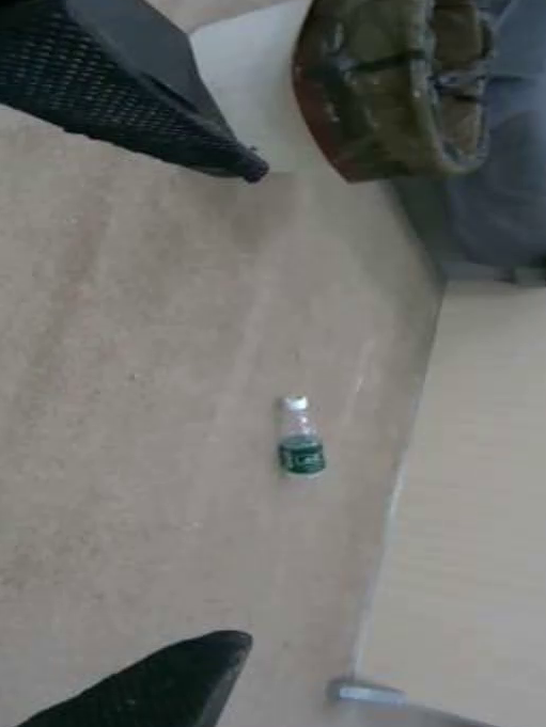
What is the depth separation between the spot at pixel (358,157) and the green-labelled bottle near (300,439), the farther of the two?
Approximately 31.6cm
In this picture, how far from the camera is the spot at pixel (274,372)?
Approximately 94.8cm
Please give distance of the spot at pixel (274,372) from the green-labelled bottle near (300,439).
Approximately 13.3cm
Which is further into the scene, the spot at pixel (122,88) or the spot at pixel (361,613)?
The spot at pixel (361,613)
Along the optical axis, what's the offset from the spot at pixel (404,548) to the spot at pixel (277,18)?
Approximately -86.3cm
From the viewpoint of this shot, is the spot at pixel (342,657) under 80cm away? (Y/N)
N
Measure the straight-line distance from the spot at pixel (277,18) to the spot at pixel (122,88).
Approximately 67.2cm
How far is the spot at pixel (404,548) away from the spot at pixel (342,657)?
Approximately 31.2cm
